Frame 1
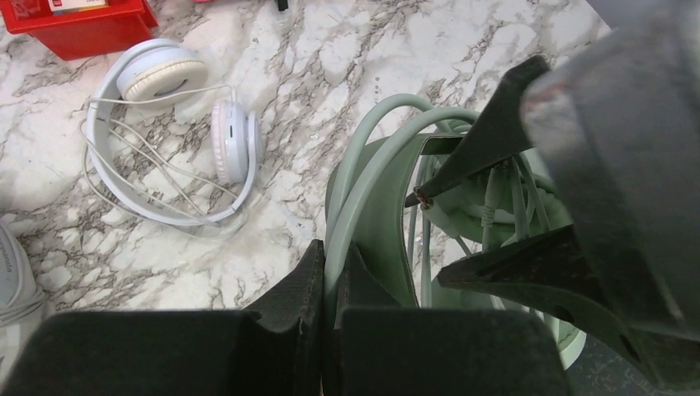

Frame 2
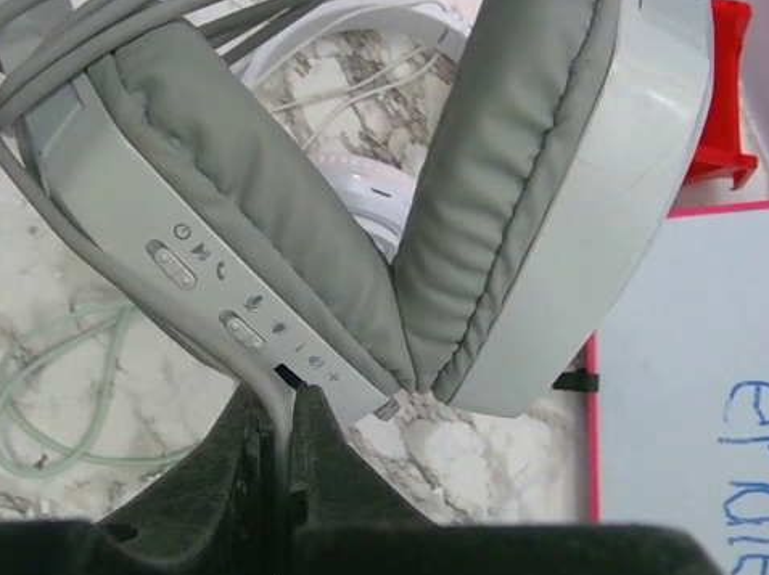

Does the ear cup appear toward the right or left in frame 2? left
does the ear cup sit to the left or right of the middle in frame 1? left
